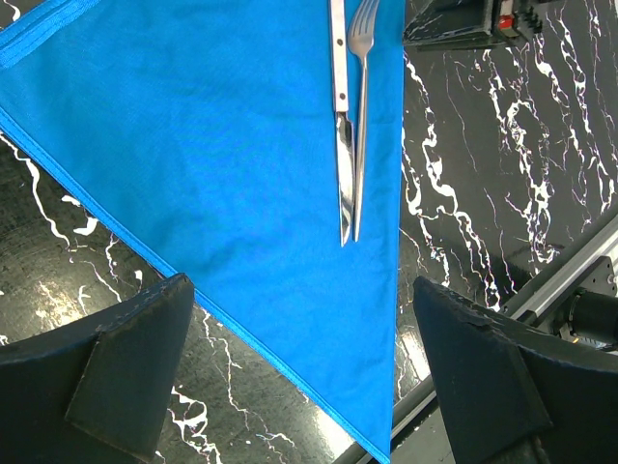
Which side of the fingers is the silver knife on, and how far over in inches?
Right 1.2in.
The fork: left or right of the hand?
Right.
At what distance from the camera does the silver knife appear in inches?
Approximately 13.4in.
